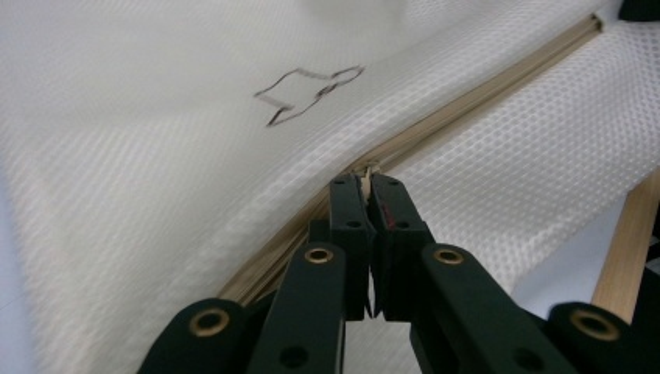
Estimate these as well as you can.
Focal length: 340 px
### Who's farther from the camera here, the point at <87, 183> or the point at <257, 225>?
the point at <87, 183>

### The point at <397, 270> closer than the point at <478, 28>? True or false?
true

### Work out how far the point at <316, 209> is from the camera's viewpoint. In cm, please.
around 10.4 cm

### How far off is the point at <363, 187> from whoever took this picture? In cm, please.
around 10.1 cm

